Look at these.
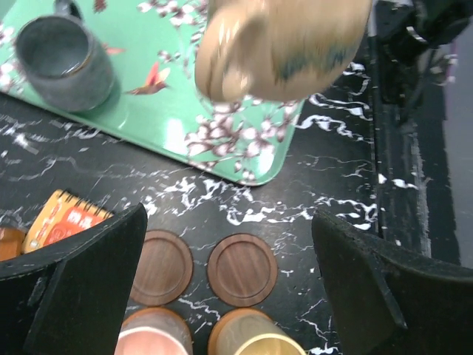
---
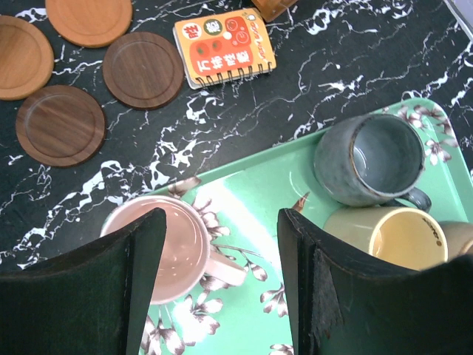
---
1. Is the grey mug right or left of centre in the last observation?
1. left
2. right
2
